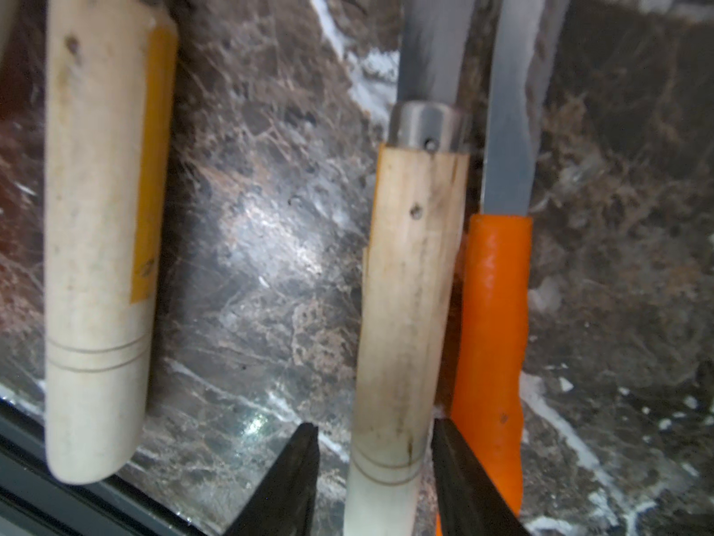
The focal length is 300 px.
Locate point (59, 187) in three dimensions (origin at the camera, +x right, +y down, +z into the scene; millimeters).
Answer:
(-66, -17, 71)

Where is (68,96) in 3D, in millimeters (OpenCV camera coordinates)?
(-58, -32, 64)

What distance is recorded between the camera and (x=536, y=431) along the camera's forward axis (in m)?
0.103

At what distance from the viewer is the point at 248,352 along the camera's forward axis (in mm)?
106

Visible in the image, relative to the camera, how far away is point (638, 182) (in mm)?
74

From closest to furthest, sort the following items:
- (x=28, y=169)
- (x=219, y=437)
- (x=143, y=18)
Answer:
(x=143, y=18) < (x=28, y=169) < (x=219, y=437)

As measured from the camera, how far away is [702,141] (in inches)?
2.72

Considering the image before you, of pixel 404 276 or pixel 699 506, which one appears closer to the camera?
pixel 404 276

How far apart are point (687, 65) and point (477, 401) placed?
3.61 inches

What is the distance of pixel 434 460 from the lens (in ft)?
0.300

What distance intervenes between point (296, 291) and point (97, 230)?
1.95 inches

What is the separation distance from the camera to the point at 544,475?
4.31 inches

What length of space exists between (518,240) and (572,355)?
0.047m

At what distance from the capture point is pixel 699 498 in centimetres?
10.5

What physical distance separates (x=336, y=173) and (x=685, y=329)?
113 millimetres

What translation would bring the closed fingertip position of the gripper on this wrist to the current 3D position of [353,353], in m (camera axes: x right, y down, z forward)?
(-0.008, -0.024, 0.006)

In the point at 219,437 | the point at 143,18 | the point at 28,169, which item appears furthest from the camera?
the point at 219,437

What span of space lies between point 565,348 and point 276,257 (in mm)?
95

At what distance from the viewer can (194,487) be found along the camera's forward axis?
0.133 meters

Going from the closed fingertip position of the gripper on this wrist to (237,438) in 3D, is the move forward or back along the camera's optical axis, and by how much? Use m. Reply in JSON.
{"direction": "forward", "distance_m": 0.025}

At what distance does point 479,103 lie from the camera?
0.073 m

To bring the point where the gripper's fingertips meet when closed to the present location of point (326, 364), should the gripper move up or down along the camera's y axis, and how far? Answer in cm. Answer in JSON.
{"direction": "up", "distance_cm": 2.0}

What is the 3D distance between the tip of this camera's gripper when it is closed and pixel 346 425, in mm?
20

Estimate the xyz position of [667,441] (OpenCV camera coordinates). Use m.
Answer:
(0.109, 0.057, 0.098)

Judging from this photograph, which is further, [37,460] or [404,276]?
[37,460]

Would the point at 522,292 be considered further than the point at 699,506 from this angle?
No
